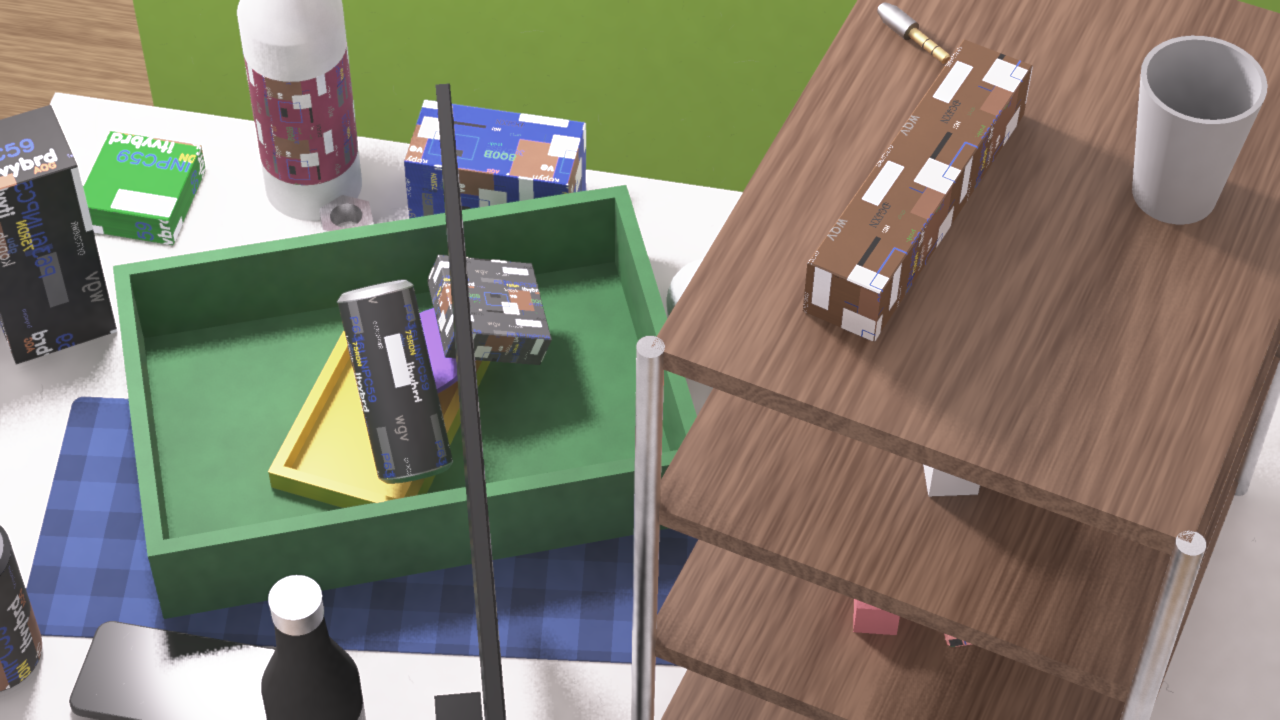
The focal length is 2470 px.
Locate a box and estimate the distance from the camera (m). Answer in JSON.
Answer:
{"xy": [143, 186], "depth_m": 1.898}

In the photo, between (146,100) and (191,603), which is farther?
(146,100)

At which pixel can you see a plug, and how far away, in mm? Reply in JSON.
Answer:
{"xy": [909, 30], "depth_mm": 1421}

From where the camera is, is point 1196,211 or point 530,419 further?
point 530,419

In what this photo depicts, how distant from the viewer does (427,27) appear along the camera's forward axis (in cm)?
214.3

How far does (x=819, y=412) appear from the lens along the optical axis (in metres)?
1.259

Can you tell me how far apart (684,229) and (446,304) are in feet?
0.811

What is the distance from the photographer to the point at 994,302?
4.273ft

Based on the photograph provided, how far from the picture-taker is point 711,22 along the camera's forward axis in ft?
6.810

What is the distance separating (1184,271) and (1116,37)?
18.0 centimetres

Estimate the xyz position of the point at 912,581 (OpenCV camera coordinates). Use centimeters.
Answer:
(15.0, 12.2, 135.8)

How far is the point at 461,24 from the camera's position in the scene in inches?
83.95

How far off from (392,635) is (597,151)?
675 millimetres

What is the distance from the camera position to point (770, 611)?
151.0 centimetres

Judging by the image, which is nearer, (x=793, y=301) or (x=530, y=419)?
(x=793, y=301)

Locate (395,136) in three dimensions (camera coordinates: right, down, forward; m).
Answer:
(-0.223, -0.204, 2.258)

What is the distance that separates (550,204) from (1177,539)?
72.9 cm

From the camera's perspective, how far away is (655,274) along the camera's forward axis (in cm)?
188.6

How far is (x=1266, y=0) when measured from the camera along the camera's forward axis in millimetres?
1947
